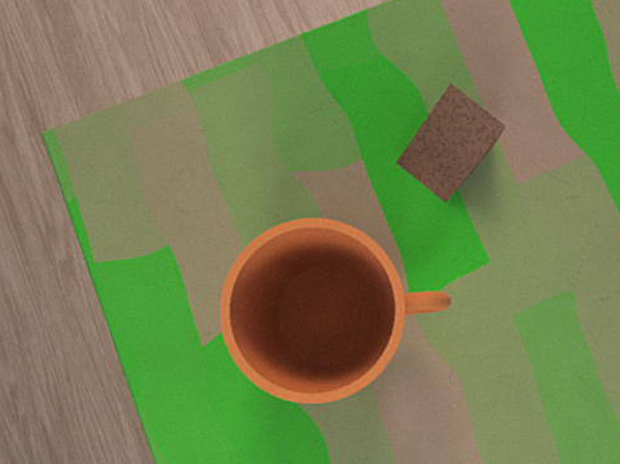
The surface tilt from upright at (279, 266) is 5 degrees.
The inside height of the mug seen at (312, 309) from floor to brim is 10.6 cm.
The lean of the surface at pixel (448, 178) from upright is 52 degrees.
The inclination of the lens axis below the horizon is 79 degrees.
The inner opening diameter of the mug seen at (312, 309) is 8.2 cm.
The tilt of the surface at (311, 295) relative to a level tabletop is 0 degrees.
